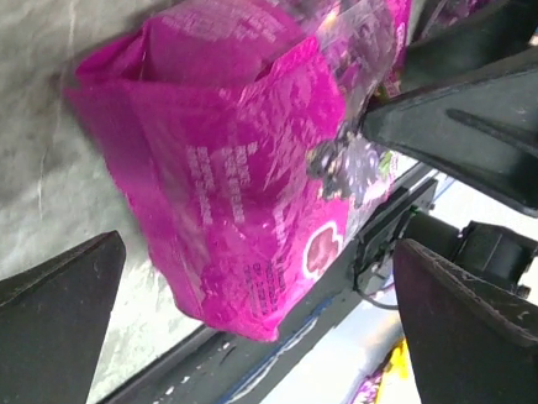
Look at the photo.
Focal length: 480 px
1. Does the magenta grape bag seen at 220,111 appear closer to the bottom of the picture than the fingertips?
no
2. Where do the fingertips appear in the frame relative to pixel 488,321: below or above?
above
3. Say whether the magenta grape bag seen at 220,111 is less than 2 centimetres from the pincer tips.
no
